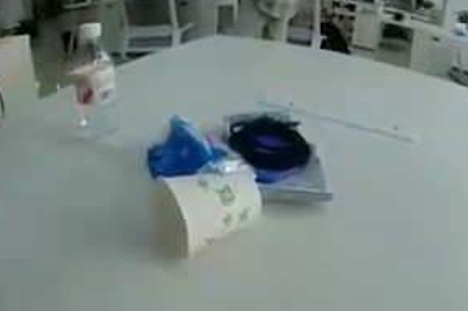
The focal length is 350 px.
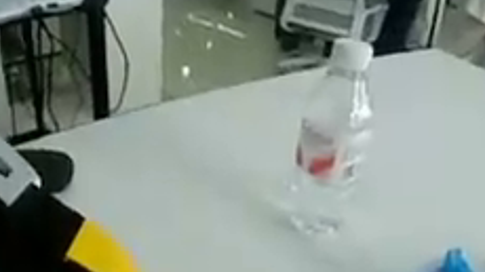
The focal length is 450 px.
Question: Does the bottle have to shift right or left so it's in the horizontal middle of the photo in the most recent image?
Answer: left

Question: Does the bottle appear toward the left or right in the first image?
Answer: left

